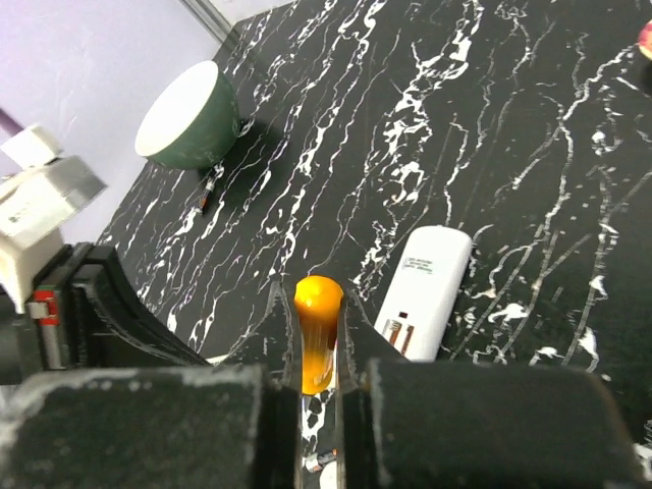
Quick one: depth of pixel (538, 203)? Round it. The camera is 26cm from pixel (538, 203).
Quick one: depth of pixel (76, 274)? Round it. The camera is 21cm from pixel (76, 274).
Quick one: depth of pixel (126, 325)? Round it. The camera is 23cm from pixel (126, 325).
